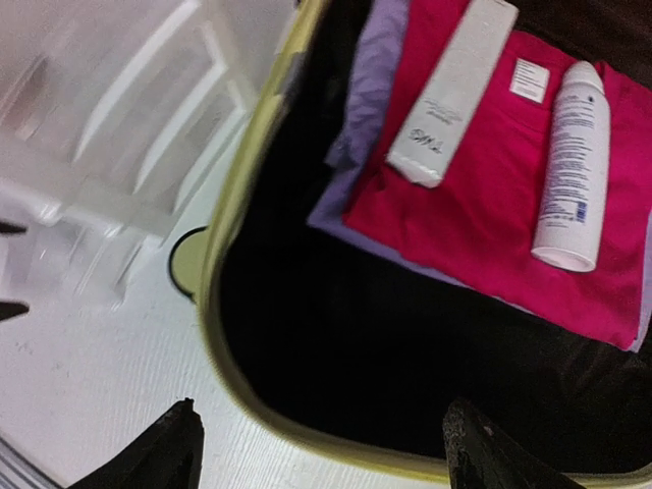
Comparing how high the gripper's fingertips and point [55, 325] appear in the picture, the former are lower.
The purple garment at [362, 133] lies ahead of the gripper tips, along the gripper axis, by 0.174 meters.
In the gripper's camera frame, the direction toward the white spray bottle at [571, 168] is up.
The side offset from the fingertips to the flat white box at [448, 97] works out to 0.077 meters to the right.
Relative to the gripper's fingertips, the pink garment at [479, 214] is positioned 0.098 meters to the right, 0.017 meters up and 0.125 meters forward.
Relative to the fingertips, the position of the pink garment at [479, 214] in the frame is higher.
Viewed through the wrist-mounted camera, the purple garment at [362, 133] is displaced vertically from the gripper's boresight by 0.056 meters up.
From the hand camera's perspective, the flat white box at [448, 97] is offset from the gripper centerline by 0.085 meters up.
